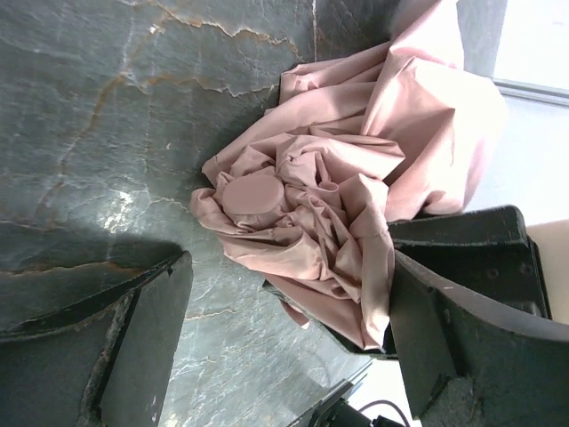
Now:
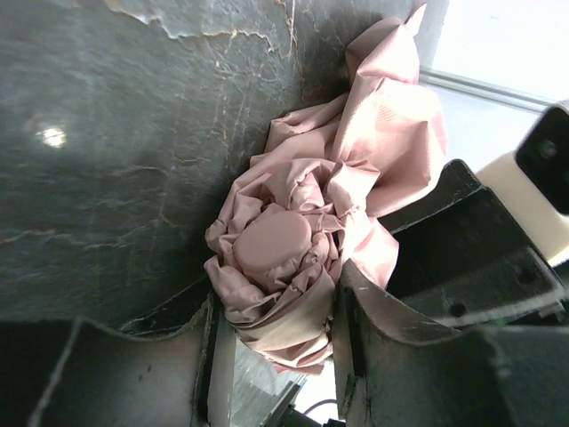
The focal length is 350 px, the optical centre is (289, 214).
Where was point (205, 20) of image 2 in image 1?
[253, 83]
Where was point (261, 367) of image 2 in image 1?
[309, 345]
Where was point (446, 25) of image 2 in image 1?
[506, 34]
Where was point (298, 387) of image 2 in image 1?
[351, 385]
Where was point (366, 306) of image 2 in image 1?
on the gripper
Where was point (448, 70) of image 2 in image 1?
[512, 78]
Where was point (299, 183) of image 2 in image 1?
moved
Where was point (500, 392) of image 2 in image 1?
on the gripper
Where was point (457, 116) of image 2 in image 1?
[523, 123]
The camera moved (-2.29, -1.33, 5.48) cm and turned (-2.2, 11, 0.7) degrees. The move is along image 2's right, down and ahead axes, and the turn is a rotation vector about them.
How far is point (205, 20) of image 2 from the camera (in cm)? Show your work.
Same point in image 1: (253, 83)
Lens distortion: small
With the camera's turn undone = (253, 83) rotated by (2.2, -11, -0.7) degrees = (180, 63)
Disparity in y = 63 - 20 = 43 px
Pixels from centre = 63 - 214 = -151 px
Depth = (focal length × move down - pixels from centre × move ahead) / disparity = (350 × (-1.33) - (-151) × 5.48) / 43 = (-465.5 - (-827.48)) / 43 = 361.98 / 43 = 8.4 cm
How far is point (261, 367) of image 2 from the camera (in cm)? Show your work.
Same point in image 1: (309, 345)
Lens distortion: small
With the camera's turn undone = (309, 345) rotated by (2.2, -11, -0.7) degrees = (243, 331)
Disparity in y = 331 - 367 = -36 px
Pixels from centre = 331 - 214 = 117 px
Depth = (focal length × move down - pixels from centre × move ahead) / disparity = (350 × (-1.33) - 117 × 5.48) / (-36) = (-465.5 - 641.16) / (-36) = -1106.66 / (-36) = 30.7 cm
